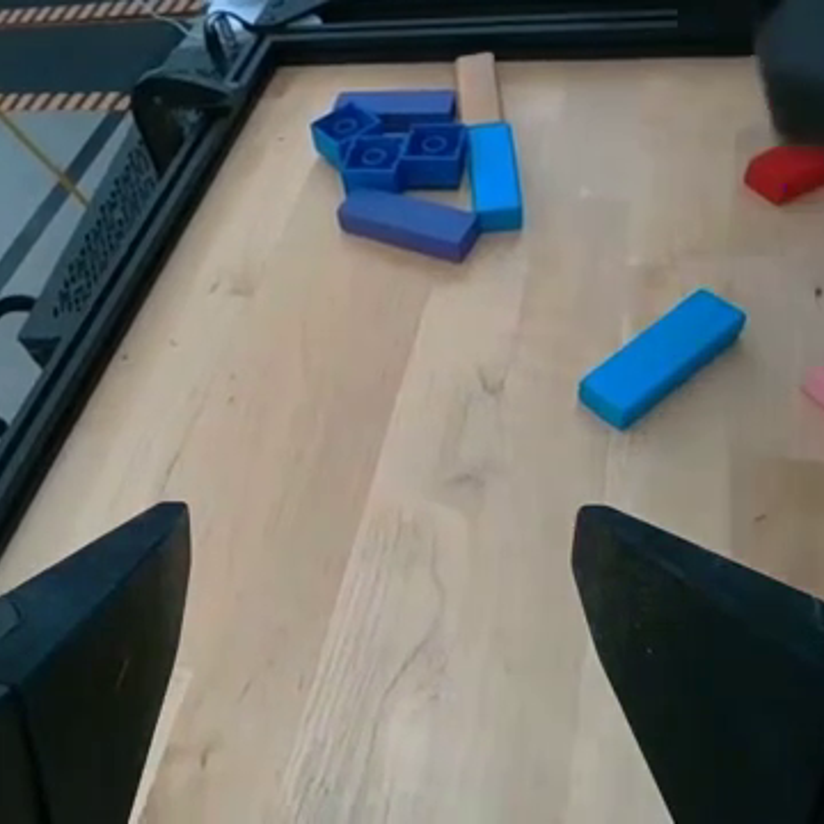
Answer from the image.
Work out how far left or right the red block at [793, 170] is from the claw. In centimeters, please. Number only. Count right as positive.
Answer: 22.3
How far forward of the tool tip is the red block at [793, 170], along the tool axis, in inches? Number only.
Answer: 11.3
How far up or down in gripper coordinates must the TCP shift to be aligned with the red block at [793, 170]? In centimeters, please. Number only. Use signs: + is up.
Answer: 4.7
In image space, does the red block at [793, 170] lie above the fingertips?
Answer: yes
